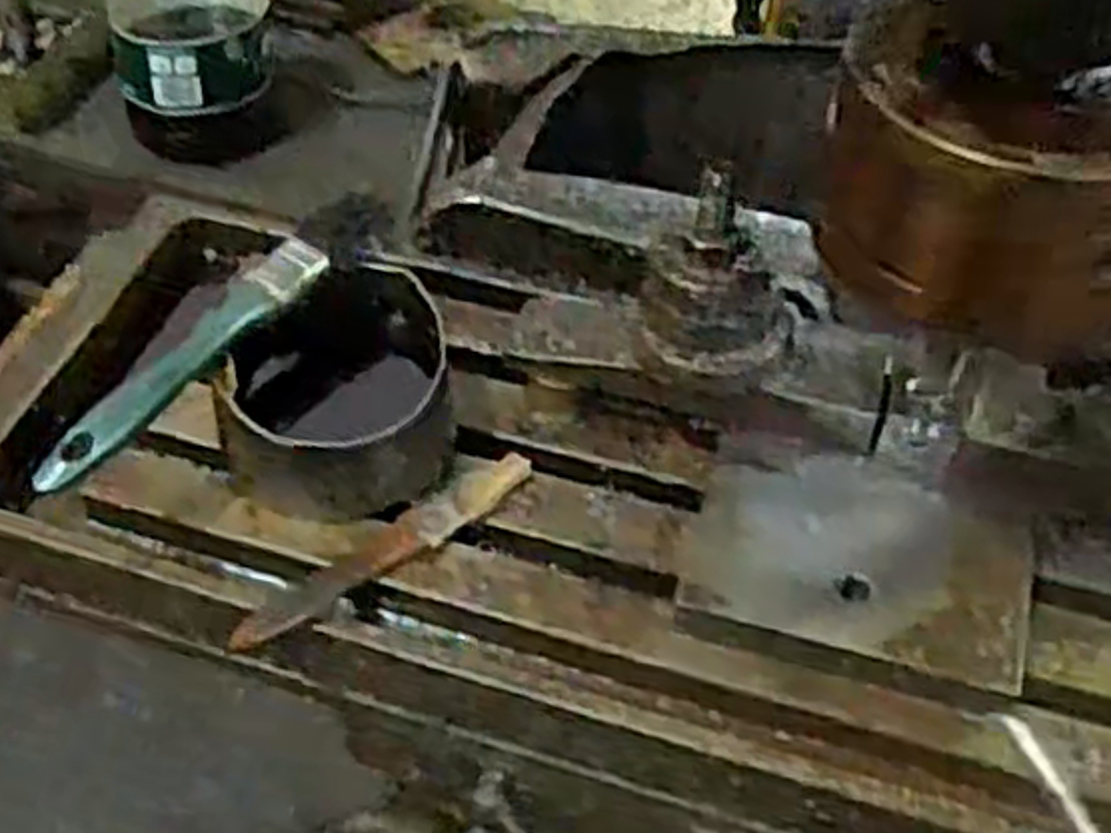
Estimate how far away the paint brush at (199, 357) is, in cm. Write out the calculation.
Edges: (28, 484), (378, 200)
Actual span parallel to the image plane ≈ 19.4 cm
Span in pixels = √((378 - 28)² + (484 - 200)²) = 451 px
Focal length ≈ 1300 px
Depth = focal length × actual span / span in pixels = 1300 × 19.4 / 451 = 55.9 cm
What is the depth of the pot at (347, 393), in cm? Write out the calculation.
Edges: (336, 270), (336, 523)
Actual span parallel to the image plane ≈ 11.5 cm
Span in pixels = 523 - 270 = 253 px
Depth = focal length × actual span / span in pixels = 1300 × 11.5 / 253 = 59.1 cm
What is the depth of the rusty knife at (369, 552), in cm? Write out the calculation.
Edges: (232, 651), (529, 459)
Actual span parallel to the image plane ≈ 15.1 cm
Span in pixels = √((529 - 232)² + (651 - 459)²) = 354 px
Depth = focal length × actual span / span in pixels = 1300 × 15.1 / 354 = 55.5 cm
